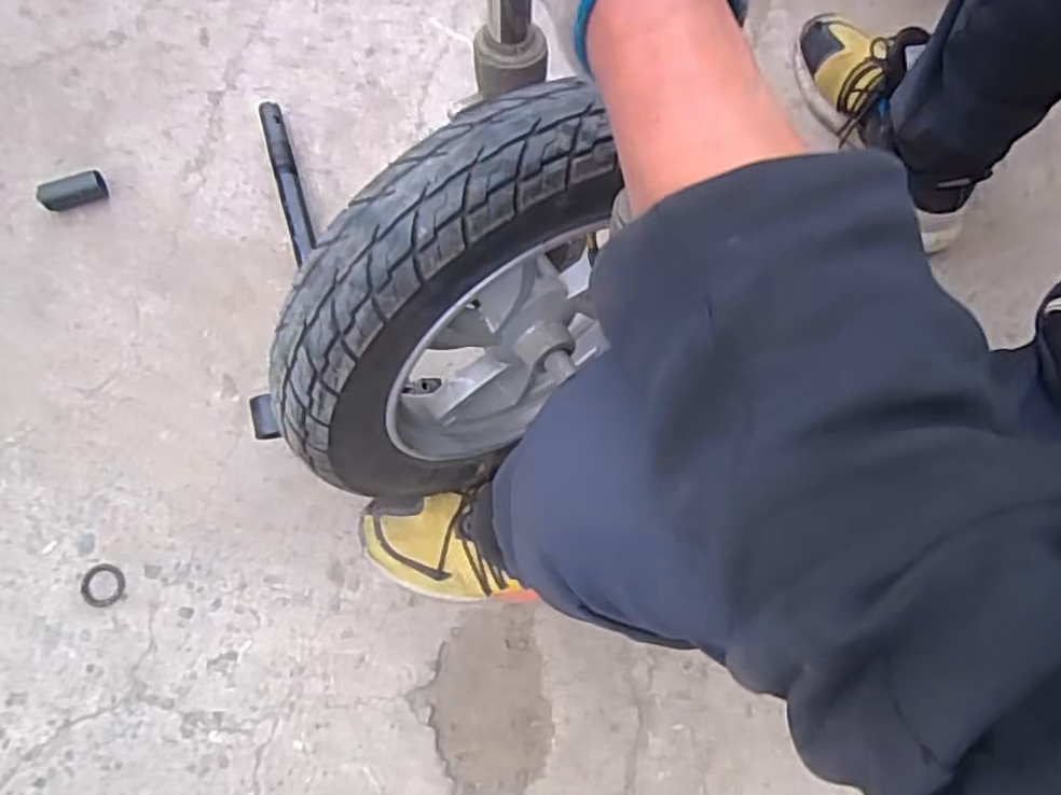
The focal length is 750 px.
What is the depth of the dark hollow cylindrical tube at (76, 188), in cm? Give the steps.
Endpoints: (38, 201), (105, 181)
Real span ~ 7.6 cm
Apparent span = sqrt((105 - 38)**2 + (201 - 181)**2) = 70 px
Depth = focal length * real span / apparent span = 750 * 7.6 / 70 = 81.4 cm
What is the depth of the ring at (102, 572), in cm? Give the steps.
Endpoints: (79, 585), (126, 585)
Real span ~ 4.5 cm
Apparent span = 126 - 79 = 47 px
Depth = focal length * real span / apparent span = 750 * 4.5 / 47 = 71.8 cm
